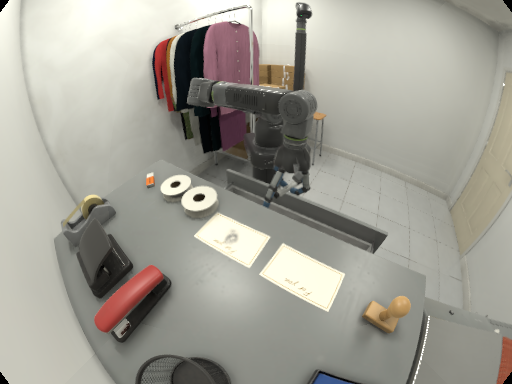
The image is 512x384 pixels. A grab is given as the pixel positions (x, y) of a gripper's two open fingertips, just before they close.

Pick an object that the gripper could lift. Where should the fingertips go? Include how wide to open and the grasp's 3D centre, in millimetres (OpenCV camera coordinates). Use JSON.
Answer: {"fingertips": [[161, 195], [194, 184]], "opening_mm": 90, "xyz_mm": [-196, -5, 443]}

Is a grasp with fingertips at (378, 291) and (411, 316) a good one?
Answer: Yes

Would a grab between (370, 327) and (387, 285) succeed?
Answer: No

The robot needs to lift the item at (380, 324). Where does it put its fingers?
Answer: [[379, 330], [403, 292]]

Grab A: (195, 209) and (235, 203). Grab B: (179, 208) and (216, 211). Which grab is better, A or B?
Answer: B

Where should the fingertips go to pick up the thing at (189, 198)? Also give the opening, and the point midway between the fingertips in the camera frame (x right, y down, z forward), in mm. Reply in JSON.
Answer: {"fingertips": [[181, 209], [219, 198]], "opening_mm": 90, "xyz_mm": [-124, 26, 406]}

